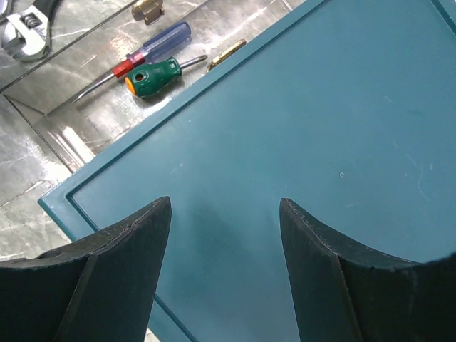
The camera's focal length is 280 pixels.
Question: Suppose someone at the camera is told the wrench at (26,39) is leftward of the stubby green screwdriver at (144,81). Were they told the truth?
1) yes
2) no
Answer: 1

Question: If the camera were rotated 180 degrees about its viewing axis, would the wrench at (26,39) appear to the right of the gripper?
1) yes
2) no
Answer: 1

